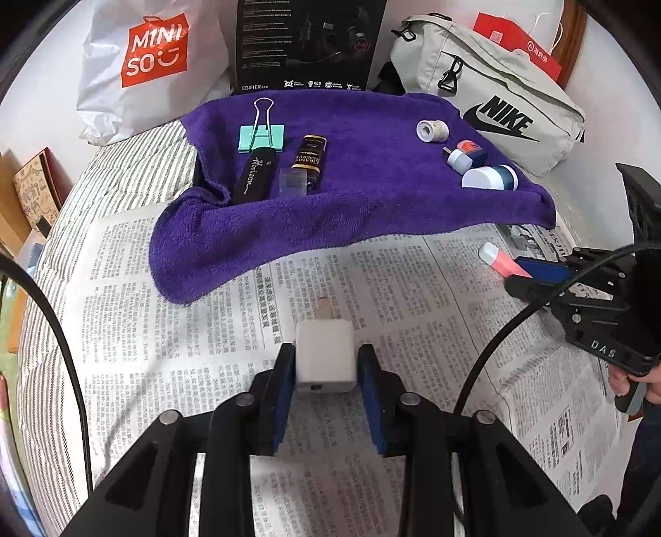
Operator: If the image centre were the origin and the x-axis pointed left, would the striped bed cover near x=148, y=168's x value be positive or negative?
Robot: positive
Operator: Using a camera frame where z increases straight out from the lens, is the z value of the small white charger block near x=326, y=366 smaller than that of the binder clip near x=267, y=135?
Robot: yes
